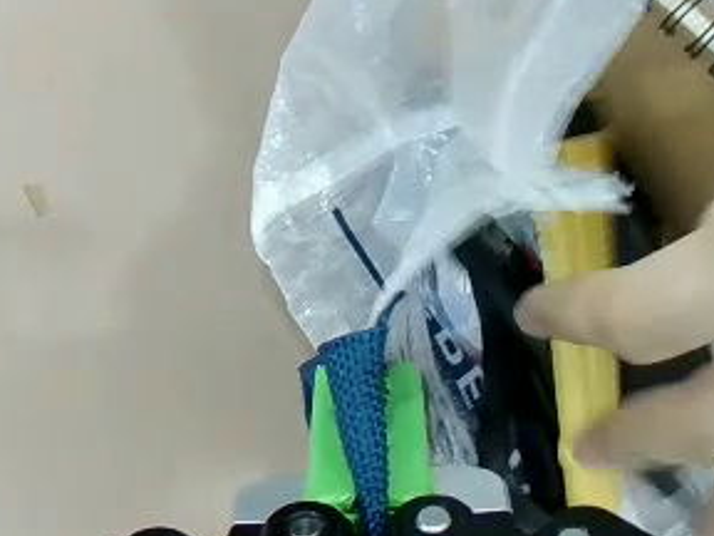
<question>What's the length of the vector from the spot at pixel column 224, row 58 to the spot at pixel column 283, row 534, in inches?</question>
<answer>10.5 in</answer>
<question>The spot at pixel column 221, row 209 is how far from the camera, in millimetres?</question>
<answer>346 mm</answer>
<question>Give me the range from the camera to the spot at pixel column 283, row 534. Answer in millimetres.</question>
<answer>107 mm</answer>
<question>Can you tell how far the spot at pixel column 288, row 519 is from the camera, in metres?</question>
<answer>0.110 m</answer>
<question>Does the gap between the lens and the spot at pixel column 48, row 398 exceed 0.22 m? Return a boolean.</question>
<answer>true</answer>
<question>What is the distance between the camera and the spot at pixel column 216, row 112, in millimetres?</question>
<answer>345 mm</answer>
